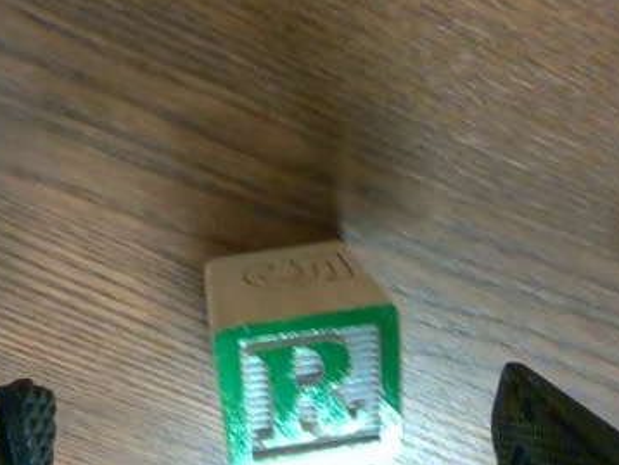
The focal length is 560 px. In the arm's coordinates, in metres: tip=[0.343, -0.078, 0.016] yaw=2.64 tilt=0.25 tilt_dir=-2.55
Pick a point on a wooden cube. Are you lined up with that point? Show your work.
Wooden cube: pixel (301, 313)
Spot straight below the gripper: (248, 411)
Error right in the image ≈ 0.008 m
Error up in the image ≈ 0.019 m
Image right, in the arm's axes = (cos(yaw), sin(yaw)) = (cos(2.64), sin(2.64)) = (-0.877, 0.481)
Image up, in the arm's axes = (-sin(yaw), cos(yaw)) = (-0.481, -0.877)
Move = error right × image right + error up × image up = 0.008 × (-0.877, 0.481) + 0.019 × (-0.481, -0.877) = (-0.016, -0.013) m
Target = tip + move = (0.343, -0.078) + (-0.016, -0.013) = (0.327, -0.091) m
Length of the move = √((-0.016)² + (-0.013)²) = 0.021 m
Lined up (within 0.02 m)? 0.021 ≥ 0.02, so no
